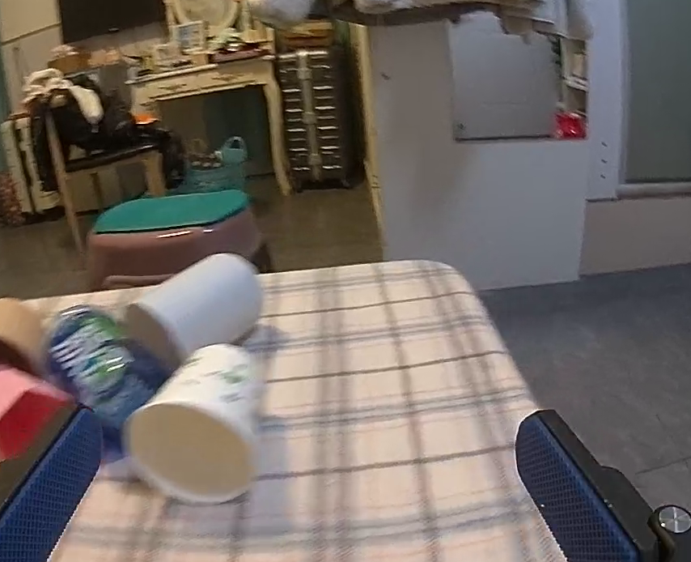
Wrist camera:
Depth to point [134, 506], please. Roughly is fine.
10 inches.
Could you figure out which of point [654, 170] and point [282, 281] is farther away?
Point [654, 170].
Figure out whether point [607, 496] or point [261, 542] is nearer the camera.
Point [607, 496].
How far away from the viewer does point [286, 530] sit? Roughly is fine.
9 inches.
What's the distance to point [374, 517] from the camera position? Roughly is fine.
10 inches.
Based on this photo, what's the distance between point [134, 506] and point [286, 530]? Roughly is fine.
4 inches.
